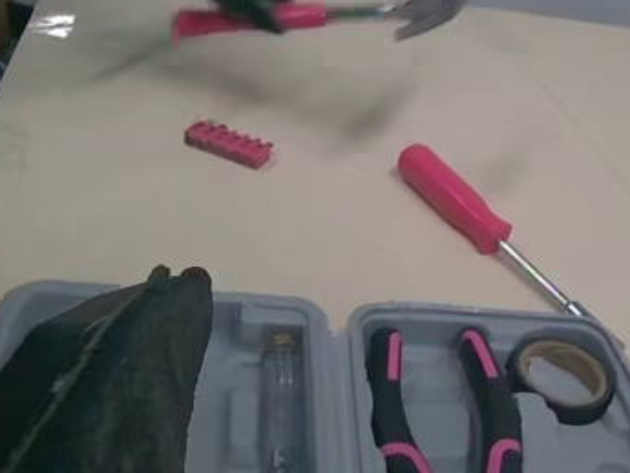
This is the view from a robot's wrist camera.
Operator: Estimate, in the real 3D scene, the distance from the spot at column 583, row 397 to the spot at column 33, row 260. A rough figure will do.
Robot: 23 cm
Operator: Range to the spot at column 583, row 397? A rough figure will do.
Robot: 28 cm
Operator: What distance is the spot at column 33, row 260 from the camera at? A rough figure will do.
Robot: 32 cm
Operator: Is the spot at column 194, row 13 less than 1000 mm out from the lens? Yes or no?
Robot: yes
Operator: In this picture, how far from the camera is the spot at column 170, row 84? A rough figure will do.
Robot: 46 cm
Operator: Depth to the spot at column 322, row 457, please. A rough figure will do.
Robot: 23 cm
